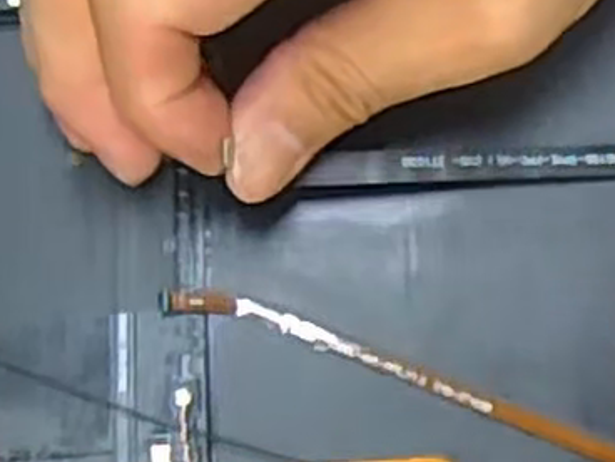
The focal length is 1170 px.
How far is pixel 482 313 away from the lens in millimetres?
247

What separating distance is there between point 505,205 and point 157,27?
3.60 inches

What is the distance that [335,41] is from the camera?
22.4 cm

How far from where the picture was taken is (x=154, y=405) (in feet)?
0.80

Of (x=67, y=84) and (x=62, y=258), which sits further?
(x=62, y=258)

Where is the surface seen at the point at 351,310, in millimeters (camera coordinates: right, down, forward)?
(9, 17, 247)

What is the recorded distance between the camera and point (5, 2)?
263 mm

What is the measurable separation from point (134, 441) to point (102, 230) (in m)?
0.04

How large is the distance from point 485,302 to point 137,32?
0.313 feet

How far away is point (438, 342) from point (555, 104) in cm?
6.1

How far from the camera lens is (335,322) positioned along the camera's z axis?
0.25 m

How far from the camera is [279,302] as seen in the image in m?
0.25

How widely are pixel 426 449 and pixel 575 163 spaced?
69mm

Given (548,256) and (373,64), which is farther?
(548,256)

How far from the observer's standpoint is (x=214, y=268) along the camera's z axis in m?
0.25

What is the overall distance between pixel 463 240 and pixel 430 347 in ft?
0.08

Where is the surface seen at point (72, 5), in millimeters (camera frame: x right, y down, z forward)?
(-42, -40, 214)

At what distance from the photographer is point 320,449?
0.24 m

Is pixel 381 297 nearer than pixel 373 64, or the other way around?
pixel 373 64

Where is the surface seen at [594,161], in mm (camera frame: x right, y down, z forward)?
(62, -15, 249)

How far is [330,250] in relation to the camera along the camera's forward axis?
0.824ft
